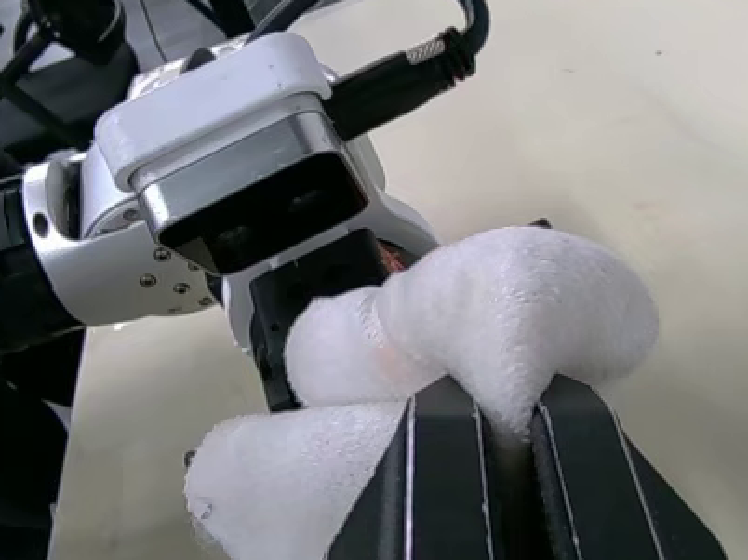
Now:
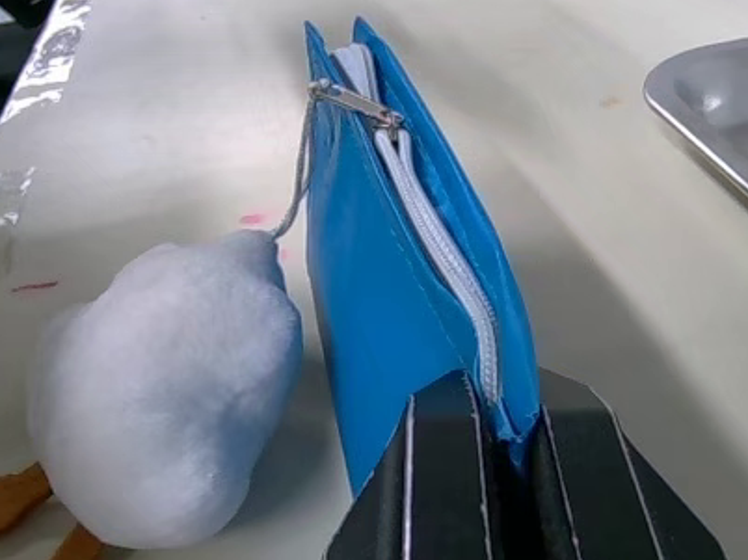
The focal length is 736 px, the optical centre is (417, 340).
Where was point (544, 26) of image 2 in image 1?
[663, 157]
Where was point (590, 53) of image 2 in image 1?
[727, 209]
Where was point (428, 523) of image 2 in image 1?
on the gripper
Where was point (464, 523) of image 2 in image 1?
on the gripper
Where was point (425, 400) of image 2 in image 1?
on the gripper
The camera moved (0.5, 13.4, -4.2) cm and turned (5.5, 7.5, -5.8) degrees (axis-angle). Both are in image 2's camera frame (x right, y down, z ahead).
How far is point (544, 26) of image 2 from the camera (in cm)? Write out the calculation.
In image 1: (663, 157)
Lens distortion: small
Without the rotation = (663, 157) rotated by (-5.5, -7.5, 5.8) degrees = (569, 255)
Disparity in y = 255 - 26 = 229 px
Pixels from centre = 255 - 340 = -85 px
Depth = (focal length × move down - pixels from centre × move ahead) / disparity = (736 × 13.4 - (-85) × (-4.2)) / 229 = (9862.4 - 357) / 229 = 9505.4 / 229 = 41.5 cm
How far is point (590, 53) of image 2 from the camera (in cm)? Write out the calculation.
In image 1: (727, 209)
Lens distortion: small
Without the rotation = (727, 209) rotated by (-5.5, -7.5, 5.8) degrees = (624, 310)
Disparity in y = 310 - 53 = 257 px
Pixels from centre = 310 - 340 = -30 px
Depth = (focal length × move down - pixels from centre × move ahead) / disparity = (736 × 13.4 - (-30) × (-4.2)) / 257 = (9862.4 - 126) / 257 = 9736.4 / 257 = 37.9 cm
